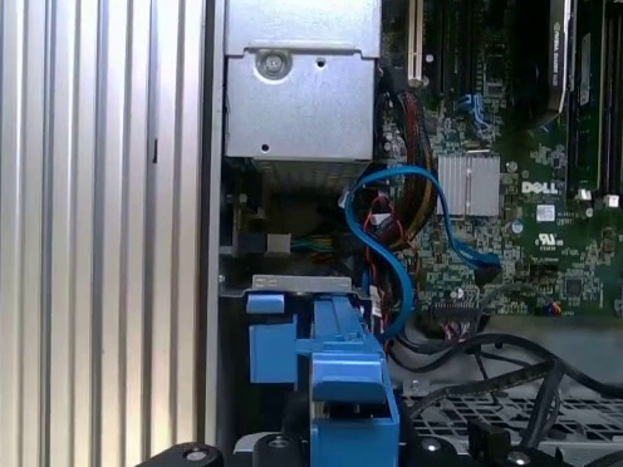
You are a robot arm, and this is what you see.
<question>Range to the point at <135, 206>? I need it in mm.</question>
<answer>375</answer>
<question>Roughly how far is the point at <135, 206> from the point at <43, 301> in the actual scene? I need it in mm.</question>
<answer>100</answer>
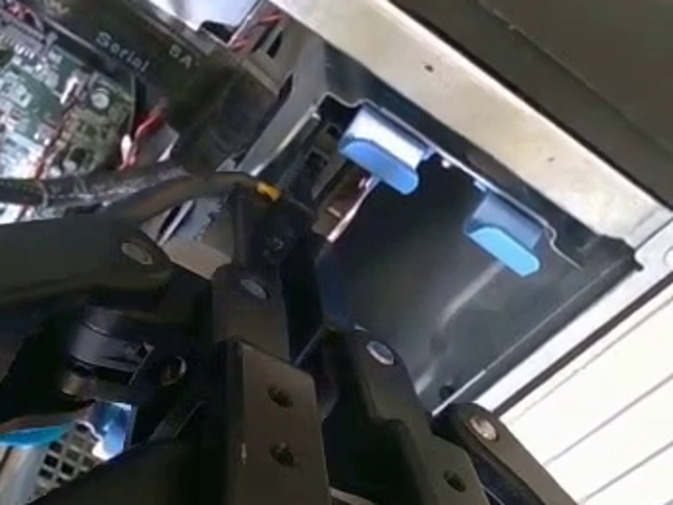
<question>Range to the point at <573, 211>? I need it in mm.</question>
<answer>145</answer>
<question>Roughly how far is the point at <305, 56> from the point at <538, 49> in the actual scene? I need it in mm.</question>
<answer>65</answer>
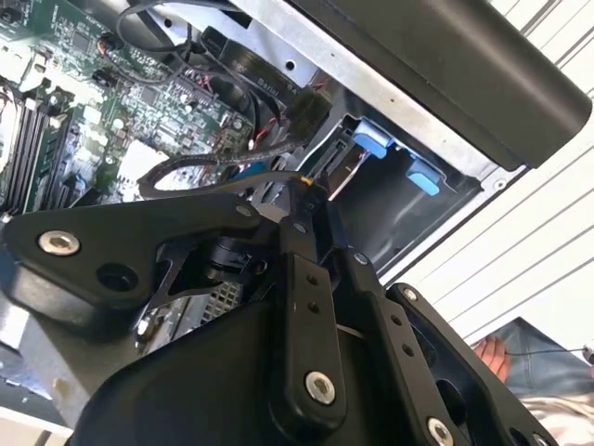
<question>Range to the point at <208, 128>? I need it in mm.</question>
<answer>312</answer>
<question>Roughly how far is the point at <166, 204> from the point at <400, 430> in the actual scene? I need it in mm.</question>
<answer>74</answer>
